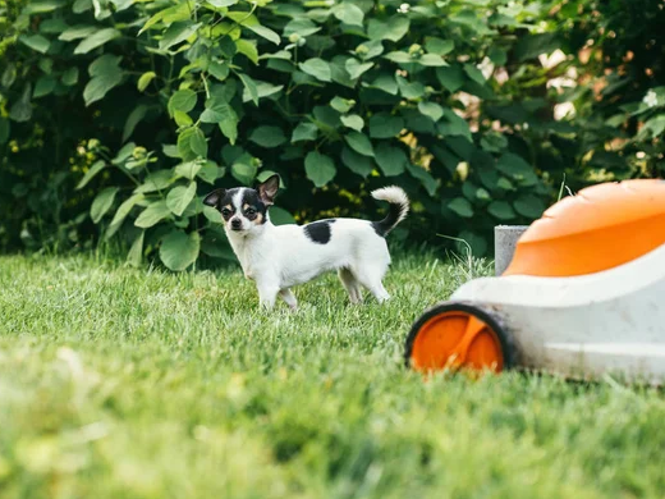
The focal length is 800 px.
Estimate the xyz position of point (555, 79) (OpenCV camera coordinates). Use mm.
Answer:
(1633, -1241, 5859)

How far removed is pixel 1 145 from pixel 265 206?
2454 millimetres

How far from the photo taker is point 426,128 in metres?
4.38

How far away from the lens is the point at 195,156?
3.79 meters

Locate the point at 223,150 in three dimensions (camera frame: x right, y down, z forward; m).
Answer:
(-0.56, -0.51, 4.11)

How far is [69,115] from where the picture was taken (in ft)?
16.0

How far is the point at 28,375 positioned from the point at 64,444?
323 mm

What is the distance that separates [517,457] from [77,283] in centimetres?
253

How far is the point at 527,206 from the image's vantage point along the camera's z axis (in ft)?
15.1

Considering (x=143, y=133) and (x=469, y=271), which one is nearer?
(x=469, y=271)

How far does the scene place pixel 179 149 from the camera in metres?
3.68

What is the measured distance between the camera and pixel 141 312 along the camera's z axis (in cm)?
290

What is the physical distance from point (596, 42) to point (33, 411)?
4624mm

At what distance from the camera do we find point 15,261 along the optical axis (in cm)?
431

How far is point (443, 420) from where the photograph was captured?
157 centimetres

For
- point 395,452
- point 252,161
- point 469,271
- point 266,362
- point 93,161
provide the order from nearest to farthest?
point 395,452
point 266,362
point 469,271
point 252,161
point 93,161

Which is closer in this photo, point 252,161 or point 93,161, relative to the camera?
point 252,161

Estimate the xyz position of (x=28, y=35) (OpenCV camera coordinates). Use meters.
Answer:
(-1.68, -1.19, 4.40)

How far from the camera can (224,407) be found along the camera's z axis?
5.13 ft

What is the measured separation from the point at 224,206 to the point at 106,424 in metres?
1.94

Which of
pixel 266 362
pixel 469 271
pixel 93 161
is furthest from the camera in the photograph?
pixel 93 161

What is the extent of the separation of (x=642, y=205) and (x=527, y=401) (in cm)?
57

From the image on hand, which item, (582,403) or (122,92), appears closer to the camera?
(582,403)
